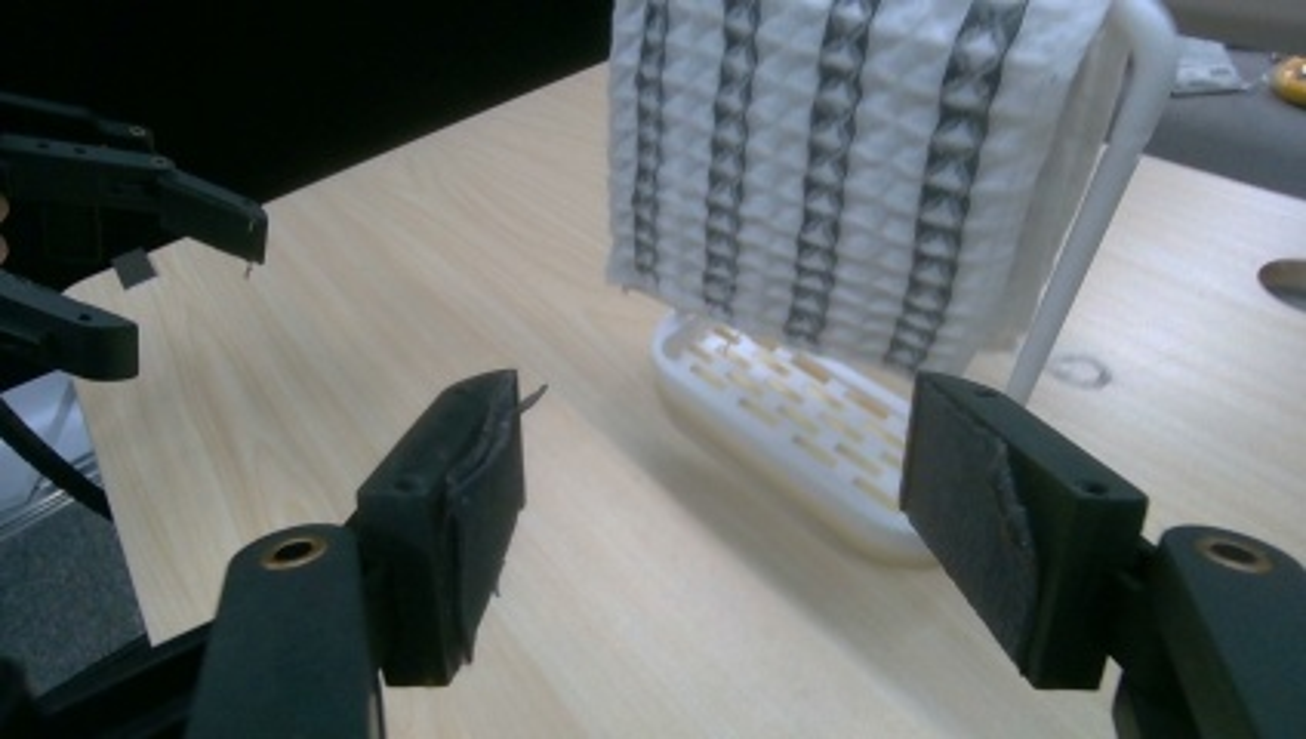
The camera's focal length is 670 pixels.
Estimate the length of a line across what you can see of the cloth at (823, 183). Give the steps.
Actual span ≈ 14.7 cm
Opposite edges: (612, 180), (1083, 187)
Apparent span = √((1083 − 612)² + (187 − 180)²) = 471 px
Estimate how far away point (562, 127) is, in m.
0.545
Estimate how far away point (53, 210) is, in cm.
24.9
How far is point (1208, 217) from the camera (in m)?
0.387
